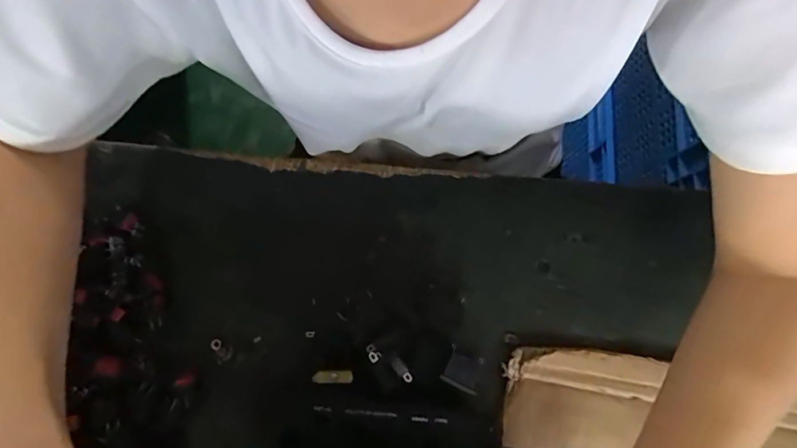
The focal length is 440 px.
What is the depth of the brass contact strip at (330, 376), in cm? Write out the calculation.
Edges: (312, 377), (353, 377)
Actual size ≈ 3.1 cm
Size in pixels = 353 - 312 = 41 px
Depth = focal length · actual size / size in pixels = 440 · 3.1 / 41 = 33.3 cm
